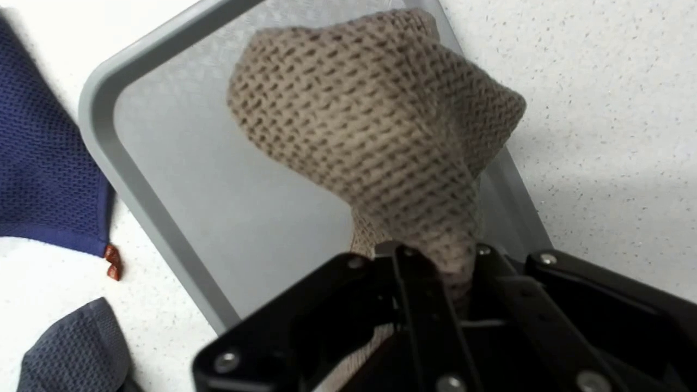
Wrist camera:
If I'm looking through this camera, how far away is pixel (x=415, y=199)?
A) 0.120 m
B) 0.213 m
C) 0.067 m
A
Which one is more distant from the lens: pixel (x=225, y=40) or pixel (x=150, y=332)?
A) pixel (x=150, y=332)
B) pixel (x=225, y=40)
A
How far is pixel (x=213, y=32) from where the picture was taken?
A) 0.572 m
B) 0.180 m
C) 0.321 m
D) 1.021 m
C
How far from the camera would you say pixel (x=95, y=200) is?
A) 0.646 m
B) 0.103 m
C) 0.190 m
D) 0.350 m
D
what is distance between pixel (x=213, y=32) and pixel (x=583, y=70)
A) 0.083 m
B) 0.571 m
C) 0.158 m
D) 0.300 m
D
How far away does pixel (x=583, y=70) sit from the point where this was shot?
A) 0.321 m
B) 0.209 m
A
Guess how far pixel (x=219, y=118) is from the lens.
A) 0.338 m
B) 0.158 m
A
